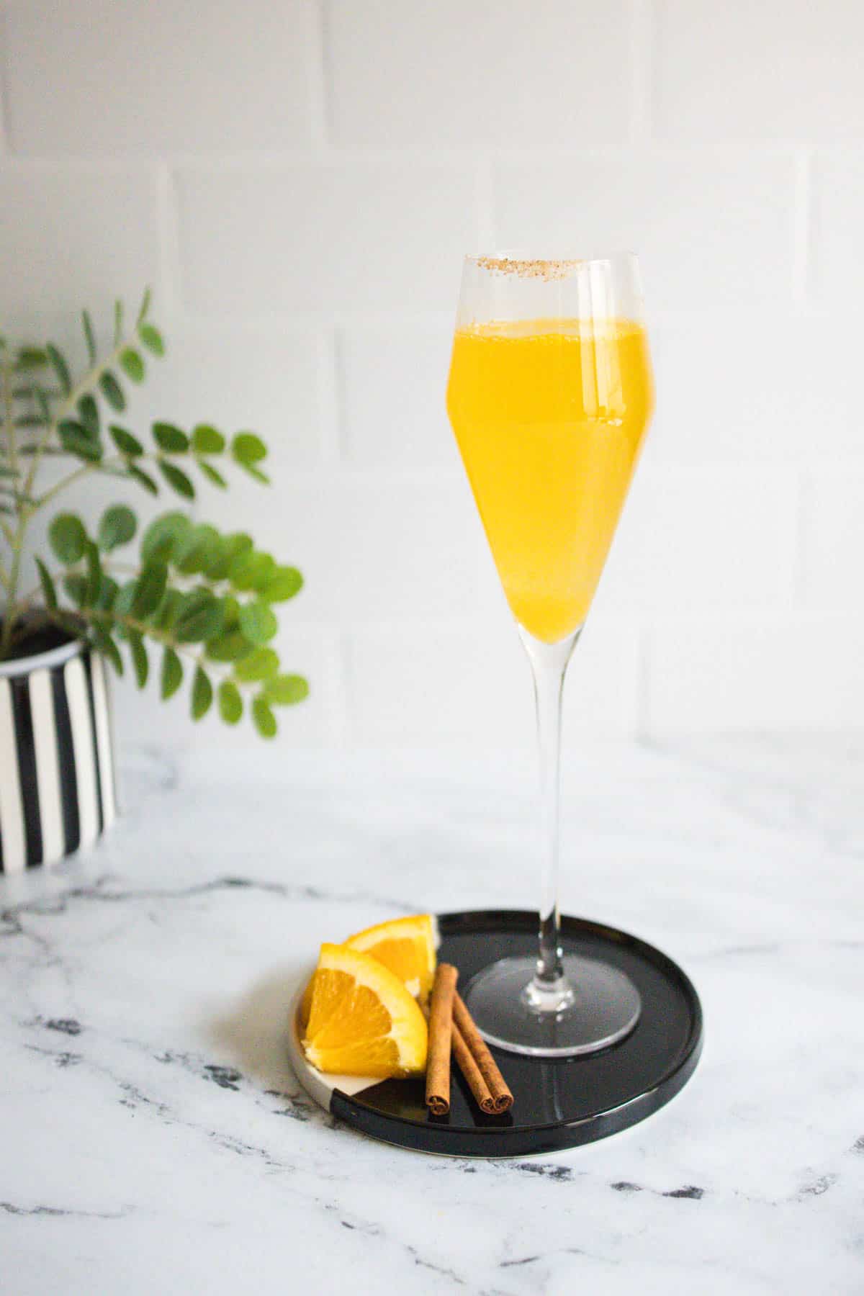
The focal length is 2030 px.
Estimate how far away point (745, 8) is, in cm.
78.4
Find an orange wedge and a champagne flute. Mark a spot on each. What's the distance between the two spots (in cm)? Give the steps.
Orange wedge: pixel (363, 1019), depth ~ 60.0 cm
Champagne flute: pixel (551, 557), depth ~ 61.6 cm
Difference in the image plane ~ 14.8 cm
Depth difference = 61.6 - 60.0 = 1.6 cm
Distance = sqrt(difference in the image plane**2 + depth difference**2) = sqrt(14.8**2 + 1.6**2) = 14.9 cm
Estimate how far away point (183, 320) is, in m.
0.834
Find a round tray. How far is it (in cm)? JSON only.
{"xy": [534, 1081], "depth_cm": 60.0}
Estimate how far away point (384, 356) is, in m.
0.835
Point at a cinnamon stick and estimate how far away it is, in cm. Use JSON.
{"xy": [441, 1038], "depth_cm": 60.8}
